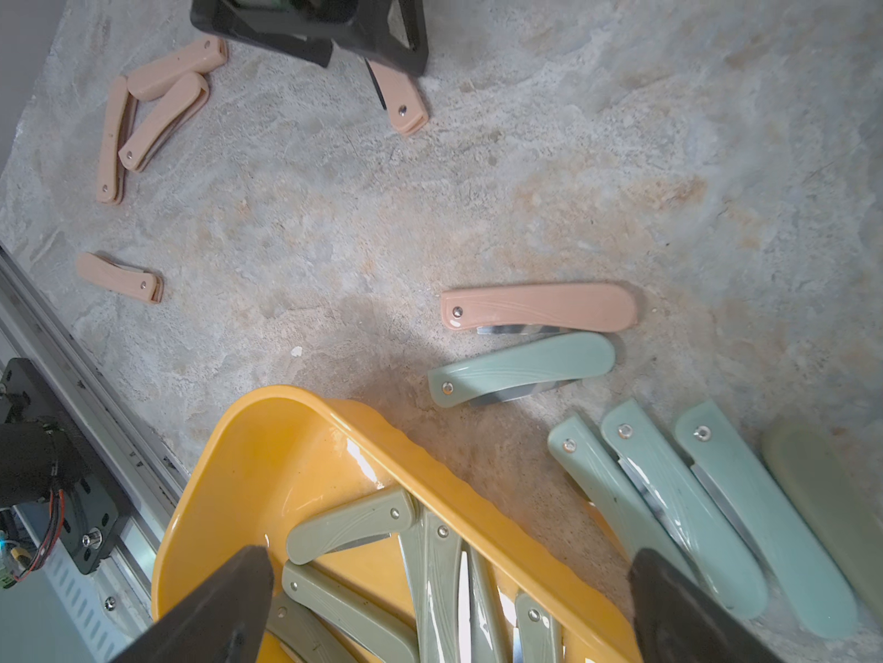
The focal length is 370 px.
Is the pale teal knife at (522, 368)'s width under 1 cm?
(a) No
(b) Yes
a
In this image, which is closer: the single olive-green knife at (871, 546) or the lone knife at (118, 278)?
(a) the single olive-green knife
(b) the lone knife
a
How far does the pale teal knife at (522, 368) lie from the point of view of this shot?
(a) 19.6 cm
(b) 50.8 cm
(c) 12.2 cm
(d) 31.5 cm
a
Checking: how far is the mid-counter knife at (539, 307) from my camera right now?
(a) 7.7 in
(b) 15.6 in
a
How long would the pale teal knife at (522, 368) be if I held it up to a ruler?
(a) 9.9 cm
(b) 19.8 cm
a
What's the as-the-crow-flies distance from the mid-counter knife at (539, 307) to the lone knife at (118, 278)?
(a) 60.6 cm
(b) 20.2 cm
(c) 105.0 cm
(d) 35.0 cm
d
